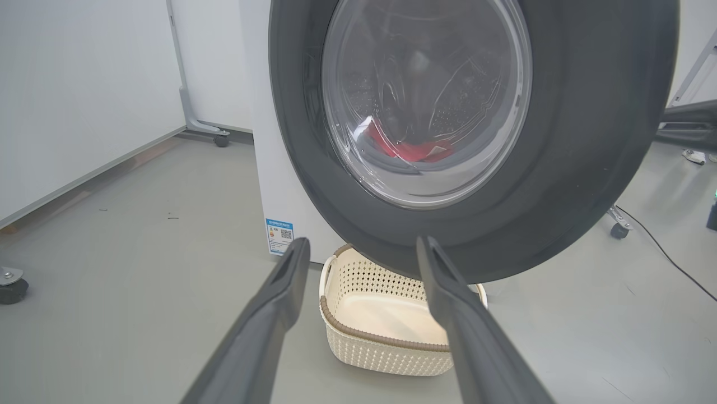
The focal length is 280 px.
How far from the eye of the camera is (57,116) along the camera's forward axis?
0.585 m

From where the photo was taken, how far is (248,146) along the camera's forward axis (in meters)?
0.975

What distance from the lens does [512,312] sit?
1.881ft

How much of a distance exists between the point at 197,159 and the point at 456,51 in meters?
0.826

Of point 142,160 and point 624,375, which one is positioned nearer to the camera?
point 624,375

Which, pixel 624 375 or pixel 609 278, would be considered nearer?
pixel 624 375

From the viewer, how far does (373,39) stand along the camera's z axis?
1.152ft

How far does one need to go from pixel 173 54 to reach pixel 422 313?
998mm

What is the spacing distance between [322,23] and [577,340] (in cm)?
73.0

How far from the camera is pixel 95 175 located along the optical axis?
2.316ft

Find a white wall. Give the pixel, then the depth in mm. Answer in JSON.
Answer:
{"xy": [67, 85], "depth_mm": 586}

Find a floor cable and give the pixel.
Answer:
(665, 253)

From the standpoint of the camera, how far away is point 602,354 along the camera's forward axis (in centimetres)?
51.9

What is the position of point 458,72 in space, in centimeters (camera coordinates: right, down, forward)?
(13.3, -16.6, 36.7)

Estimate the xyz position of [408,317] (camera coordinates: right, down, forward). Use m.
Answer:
(0.093, 0.232, 0.524)

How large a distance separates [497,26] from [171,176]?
2.819 ft

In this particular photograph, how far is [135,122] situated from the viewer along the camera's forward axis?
0.763 m

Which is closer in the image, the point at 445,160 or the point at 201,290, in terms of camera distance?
the point at 445,160

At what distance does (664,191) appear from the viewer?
46.31 inches

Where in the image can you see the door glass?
(426, 101)
